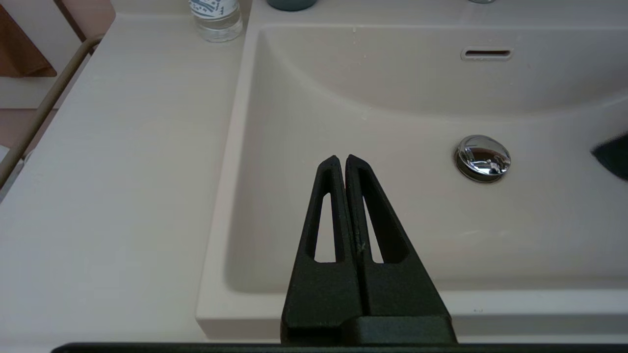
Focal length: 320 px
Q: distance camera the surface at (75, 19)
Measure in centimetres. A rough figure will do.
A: 53 cm
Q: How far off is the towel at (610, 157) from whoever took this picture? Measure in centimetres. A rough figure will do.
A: 43 cm
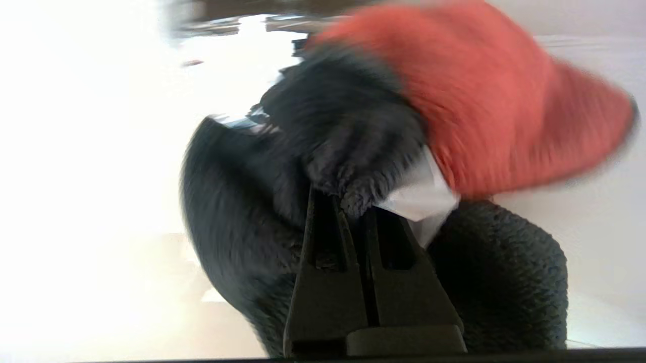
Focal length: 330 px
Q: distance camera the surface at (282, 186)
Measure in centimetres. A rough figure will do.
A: 12 cm
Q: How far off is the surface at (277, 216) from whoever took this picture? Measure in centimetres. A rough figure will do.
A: 13 cm
